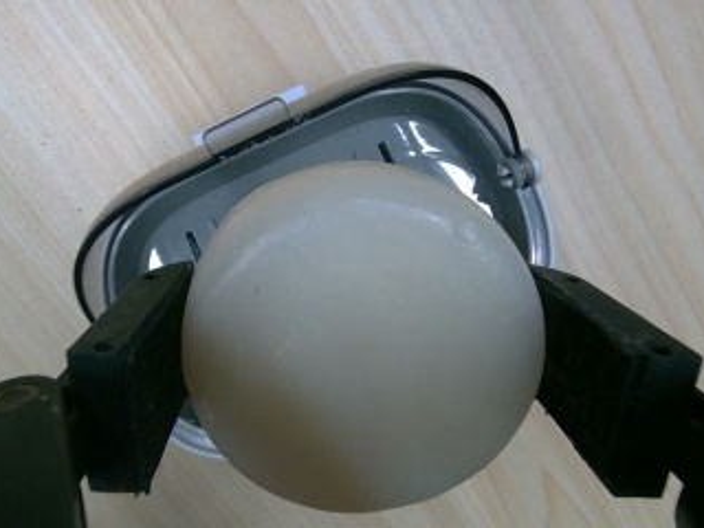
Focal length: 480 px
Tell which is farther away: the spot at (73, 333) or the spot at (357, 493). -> spot at (73, 333)
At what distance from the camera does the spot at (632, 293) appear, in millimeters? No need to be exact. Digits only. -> 201
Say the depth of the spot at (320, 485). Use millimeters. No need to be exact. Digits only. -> 84
